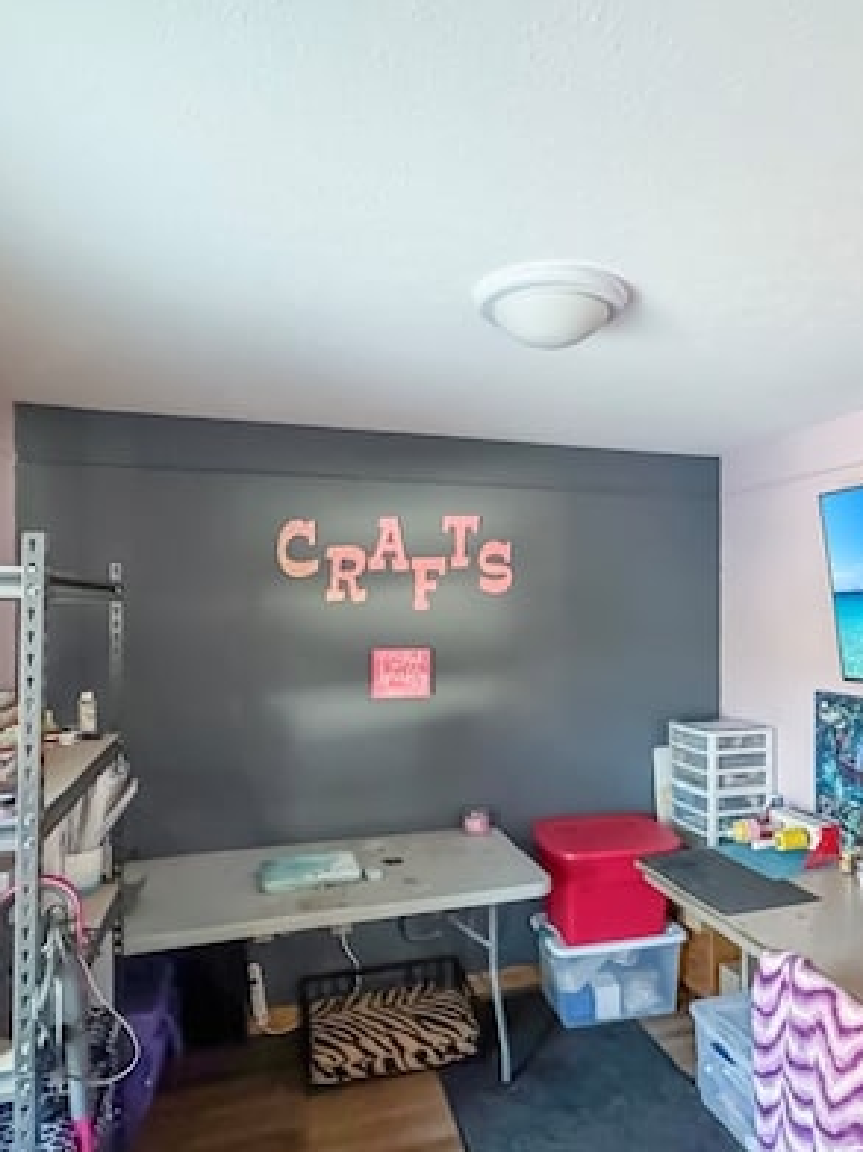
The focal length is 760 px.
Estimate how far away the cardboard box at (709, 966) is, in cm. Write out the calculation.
Edge pixels: (703, 928), (703, 997)
Physical span: about 26.6 cm
Apparent span = 997 - 928 = 69 px
Distance from the camera = focal length * physical span / apparent span = 760 * 26.6 / 69 = 293.0 cm
